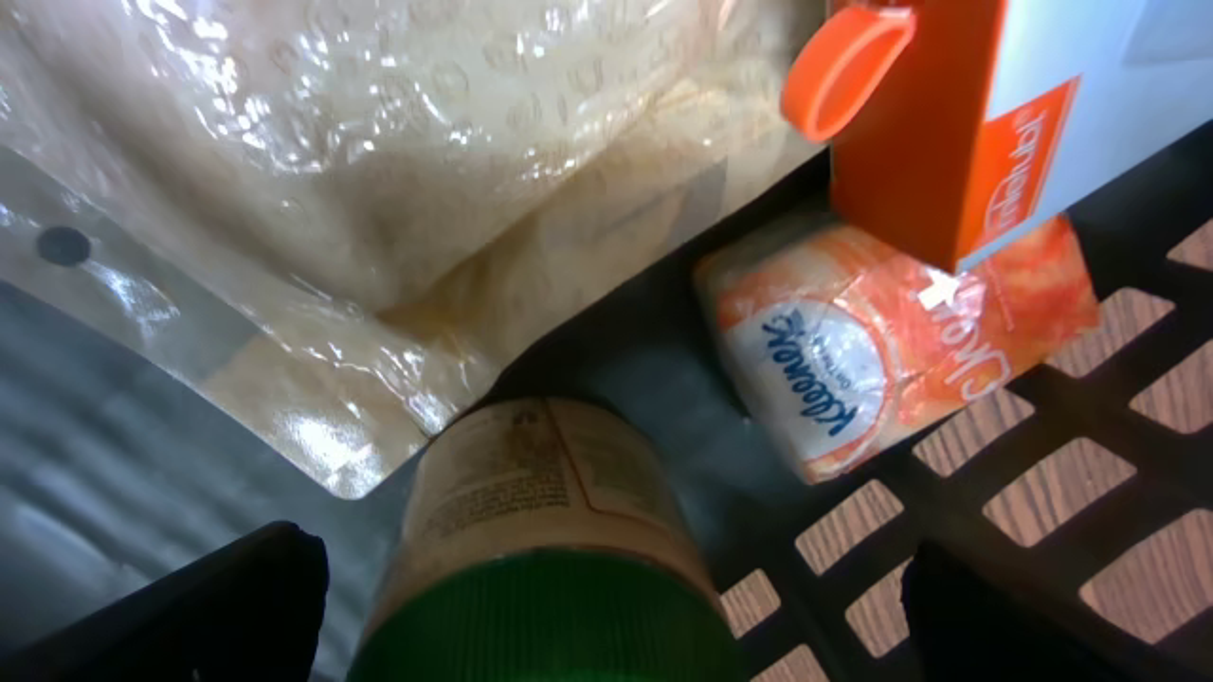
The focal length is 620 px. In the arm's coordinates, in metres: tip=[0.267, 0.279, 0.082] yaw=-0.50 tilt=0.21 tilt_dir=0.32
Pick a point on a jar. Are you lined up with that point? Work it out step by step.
Jar: at (541, 502)
Going straight down, the gripper lands at: (603, 560)
Gap right in the picture ≈ -0.010 m
Gap up in the picture ≈ 0.007 m
Picture right, in the arm's axes = (cos(yaw), sin(yaw)) = (cos(-0.50), sin(-0.50)) = (0.878, -0.479)
Picture up, in the arm's axes = (-sin(yaw), cos(yaw)) = (0.479, 0.878)
Move = gap right × picture right + gap up × picture up = -0.010 × (0.878, -0.479) + 0.007 × (0.479, 0.878) = (-0.005, 0.011) m
New position = tip + move = (0.267, 0.279) + (-0.005, 0.011) = (0.262, 0.290) m
Length of the move = √((-0.005)² + 0.011²) = 0.012 m
Lined up (within 0.02 m)? 0.012 < 0.02, so yes
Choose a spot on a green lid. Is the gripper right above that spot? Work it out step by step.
Green lid: at (550, 635)
Going straight down, the gripper lands at: (603, 560)
Gap right in the picture ≈ -0.010 m
Gap up in the picture ≈ 0.005 m, ignoring height (the point only appears below the landing spot because of the viewpoint)
Picture right, in the arm's axes = (cos(yaw), sin(yaw)) = (cos(-0.50), sin(-0.50)) = (0.878, -0.479)
Picture up, in the arm's axes = (-sin(yaw), cos(yaw)) = (0.479, 0.878)
Move = gap right × picture right + gap up × picture up = -0.010 × (0.878, -0.479) + 0.005 × (0.479, 0.878) = (-0.006, 0.009) m
New position = tip + move = (0.267, 0.279) + (-0.006, 0.009) = (0.261, 0.288) m
Length of the move = √((-0.006)² + 0.009²) = 0.011 m
Lined up (within 0.02 m)? 0.011 < 0.02, so yes
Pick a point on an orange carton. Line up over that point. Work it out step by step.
Orange carton: at (948, 114)
Going straight down, the gripper lands at: (603, 560)
Gap right in the picture ≈ 0.047 m
Gap up in the picture ≈ 0.067 m
Picture right, in the arm's axes = (cos(yaw), sin(yaw)) = (cos(-0.50), sin(-0.50)) = (0.878, -0.479)
Picture up, in the arm's axes = (-sin(yaw), cos(yaw)) = (0.479, 0.878)
Move = gap right × picture right + gap up × picture up = 0.047 × (0.878, -0.479) + 0.067 × (0.479, 0.878) = (0.073, 0.036) m
New position = tip + move = (0.267, 0.279) + (0.073, 0.036) = (0.340, 0.315) m
Length of the move = √(0.073² + 0.036²) = 0.081 m
Already lined up (within 0.02 m)? 0.081 ≥ 0.02, so no
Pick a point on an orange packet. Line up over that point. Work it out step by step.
Orange packet: at (882, 351)
Going straight down, the gripper lands at: (603, 560)
Gap right in the picture ≈ 0.059 m
Gap up in the picture ≈ 0.023 m
Picture right, in the arm's axes = (cos(yaw), sin(yaw)) = (cos(-0.50), sin(-0.50)) = (0.878, -0.479)
Picture up, in the arm's axes = (-sin(yaw), cos(yaw)) = (0.479, 0.878)
Move = gap right × picture right + gap up × picture up = 0.059 × (0.878, -0.479) + 0.023 × (0.479, 0.878) = (0.063, -0.008) m
New position = tip + move = (0.267, 0.279) + (0.063, -0.008) = (0.330, 0.271) m
Length of the move = √(0.063² + (-0.008)²) = 0.064 m
Already lined up (within 0.02 m)? 0.064 ≥ 0.02, so no
